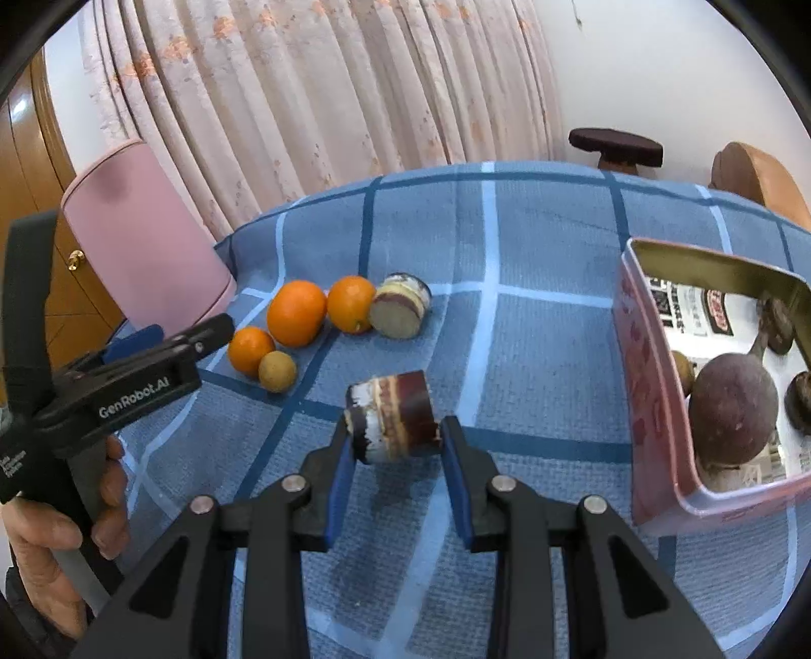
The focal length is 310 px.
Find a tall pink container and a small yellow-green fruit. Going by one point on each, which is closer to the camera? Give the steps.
Tall pink container: at (147, 239), depth ~ 21.2 cm
Small yellow-green fruit: at (277, 371), depth ~ 18.1 cm
Compare the depths: 18.1 < 21.2
Closer: small yellow-green fruit
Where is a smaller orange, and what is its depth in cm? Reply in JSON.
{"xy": [251, 351], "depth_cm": 19.5}
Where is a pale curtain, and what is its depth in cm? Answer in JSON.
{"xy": [330, 86], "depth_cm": 76.3}
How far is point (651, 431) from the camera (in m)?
0.088
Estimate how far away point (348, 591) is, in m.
0.097
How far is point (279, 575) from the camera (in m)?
0.045
